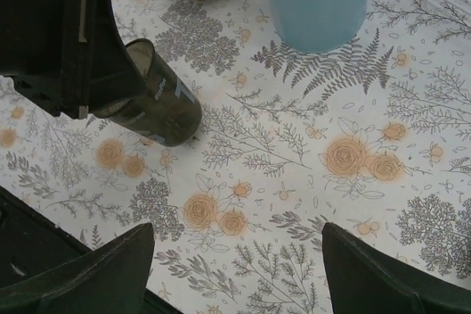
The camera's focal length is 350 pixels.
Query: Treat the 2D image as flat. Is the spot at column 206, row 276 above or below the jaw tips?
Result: Below.
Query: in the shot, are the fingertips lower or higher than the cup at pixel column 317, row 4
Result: Lower.
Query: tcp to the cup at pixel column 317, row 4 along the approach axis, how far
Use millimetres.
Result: Approx. 257 millimetres.
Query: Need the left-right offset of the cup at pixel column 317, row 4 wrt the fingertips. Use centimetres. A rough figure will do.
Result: Right: 7 centimetres.
